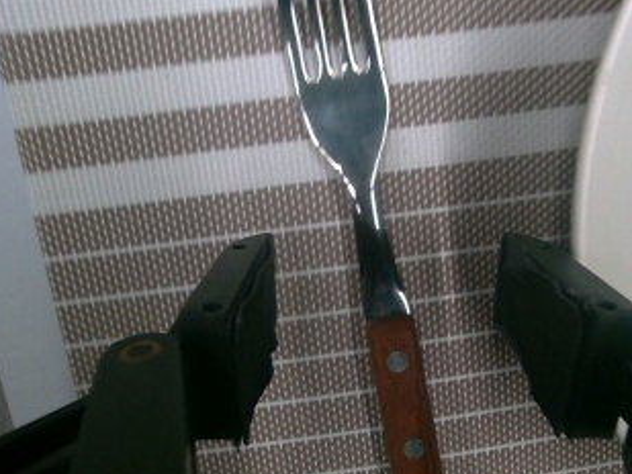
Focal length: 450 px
Point column 616, row 250 or the striped placemat near column 119, row 199, which one's closer?
Answer:
Point column 616, row 250.
The fork near column 365, row 199 or point column 154, row 358, which one's closer?
Answer:
Point column 154, row 358.
Point column 581, row 421 or point column 58, row 334, which one's closer?
Answer:
Point column 581, row 421.
8 centimeters: is point column 181, row 213 farther than that from the camera? Reply YES or NO.
Answer:
YES.
Camera-to-point column 485, row 244 range (cm)?
Answer:
~12.4 centimeters.
Tell me how far into the scene point column 236, row 58 sits, measured from the camera. Give it in cm.
Answer:
~11.5 centimeters.
